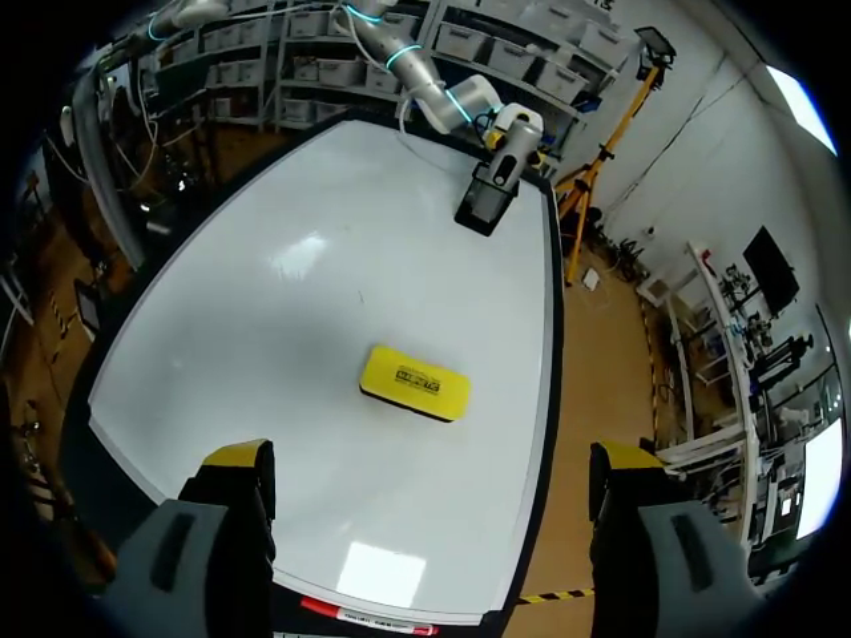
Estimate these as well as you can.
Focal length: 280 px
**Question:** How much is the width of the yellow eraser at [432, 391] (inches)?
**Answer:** 2.0 inches

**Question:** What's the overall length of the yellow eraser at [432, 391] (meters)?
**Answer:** 0.110 meters

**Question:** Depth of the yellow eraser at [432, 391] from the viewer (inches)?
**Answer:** 11.1 inches

